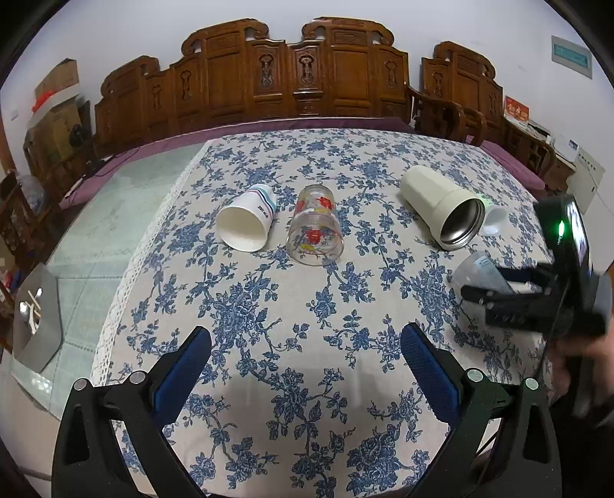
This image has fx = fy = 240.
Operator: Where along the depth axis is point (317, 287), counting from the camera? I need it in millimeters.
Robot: 270 millimeters
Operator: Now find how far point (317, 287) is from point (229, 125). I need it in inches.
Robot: 48.5 inches
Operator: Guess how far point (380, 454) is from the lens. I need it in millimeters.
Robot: 147 millimeters
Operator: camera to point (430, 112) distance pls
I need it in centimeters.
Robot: 84.0 centimeters
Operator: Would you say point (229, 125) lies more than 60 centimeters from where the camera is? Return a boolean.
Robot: True
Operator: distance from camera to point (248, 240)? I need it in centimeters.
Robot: 30.2 centimeters
